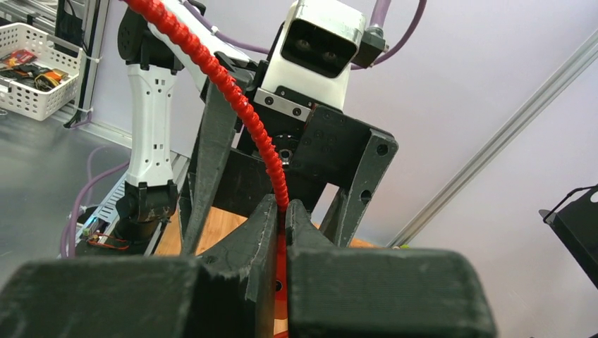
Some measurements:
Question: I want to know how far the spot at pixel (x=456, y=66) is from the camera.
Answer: 73.2 cm

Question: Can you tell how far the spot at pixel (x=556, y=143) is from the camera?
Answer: 70.8 cm

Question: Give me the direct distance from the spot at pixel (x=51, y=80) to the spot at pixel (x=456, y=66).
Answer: 100.8 cm

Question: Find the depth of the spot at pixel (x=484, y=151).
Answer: 85.2 cm

